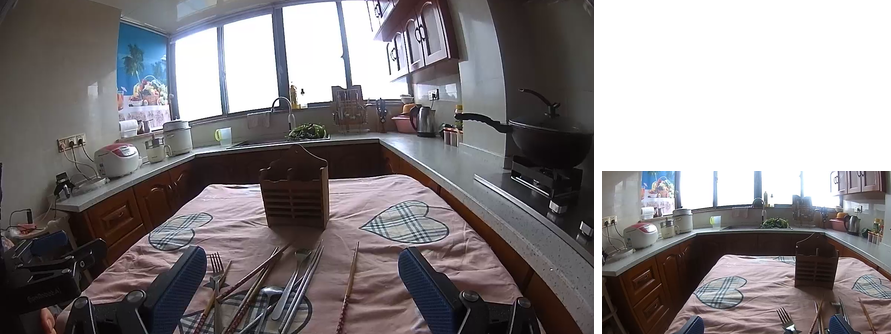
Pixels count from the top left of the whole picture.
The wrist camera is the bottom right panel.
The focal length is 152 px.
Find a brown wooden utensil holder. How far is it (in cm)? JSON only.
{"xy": [816, 264], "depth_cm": 48.2}
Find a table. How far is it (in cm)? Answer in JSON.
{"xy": [729, 332], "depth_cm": 31.6}
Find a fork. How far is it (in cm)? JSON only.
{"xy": [788, 325], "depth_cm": 33.9}
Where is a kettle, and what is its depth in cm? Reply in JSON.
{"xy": [853, 225], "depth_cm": 146.1}
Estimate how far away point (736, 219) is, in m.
1.998
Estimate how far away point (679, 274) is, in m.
1.270
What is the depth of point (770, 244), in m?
1.589
